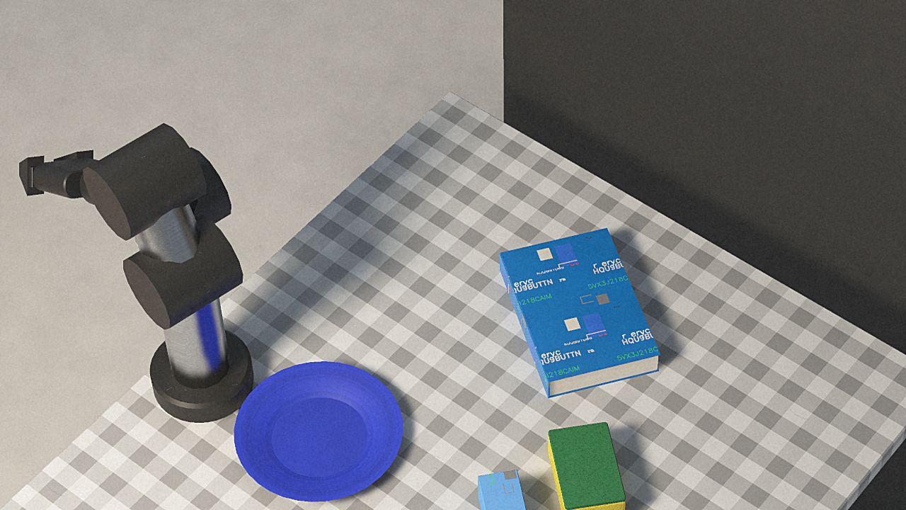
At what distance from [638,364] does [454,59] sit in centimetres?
132.8

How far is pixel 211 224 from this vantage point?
91.43 inches

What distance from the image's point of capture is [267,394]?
2.465 meters

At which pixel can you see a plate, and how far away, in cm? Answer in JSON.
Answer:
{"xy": [318, 431], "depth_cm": 244.4}

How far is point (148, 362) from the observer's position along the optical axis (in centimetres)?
333.6

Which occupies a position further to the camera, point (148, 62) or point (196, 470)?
point (148, 62)

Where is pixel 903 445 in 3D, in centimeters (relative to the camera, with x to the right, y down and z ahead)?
(56.7, 24.0, 283.2)

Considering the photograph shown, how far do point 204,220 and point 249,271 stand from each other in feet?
3.654

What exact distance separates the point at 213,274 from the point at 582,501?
44.9 centimetres

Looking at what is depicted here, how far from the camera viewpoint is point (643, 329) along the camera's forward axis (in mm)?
2488

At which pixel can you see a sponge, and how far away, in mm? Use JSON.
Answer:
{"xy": [585, 468], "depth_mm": 2367}

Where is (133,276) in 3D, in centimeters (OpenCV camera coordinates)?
(-33.0, 2.2, 232.5)

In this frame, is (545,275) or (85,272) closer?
(545,275)

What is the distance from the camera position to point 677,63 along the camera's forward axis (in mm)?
2632

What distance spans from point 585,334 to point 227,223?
1.138 m

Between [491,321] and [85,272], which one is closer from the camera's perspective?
[491,321]

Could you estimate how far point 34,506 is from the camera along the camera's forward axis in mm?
2397

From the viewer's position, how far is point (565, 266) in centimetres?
254.5

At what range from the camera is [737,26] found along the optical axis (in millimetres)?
2517
